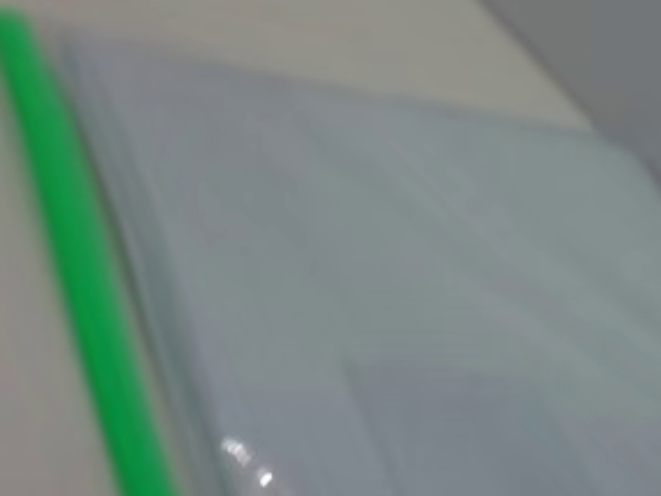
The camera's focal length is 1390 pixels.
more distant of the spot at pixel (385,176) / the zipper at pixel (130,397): The spot at pixel (385,176)
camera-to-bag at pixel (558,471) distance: 33.3 cm
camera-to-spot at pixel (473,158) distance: 41.7 cm
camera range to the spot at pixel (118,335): 29.4 cm
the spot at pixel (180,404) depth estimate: 28.9 cm
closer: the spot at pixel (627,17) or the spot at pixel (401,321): The spot at pixel (401,321)
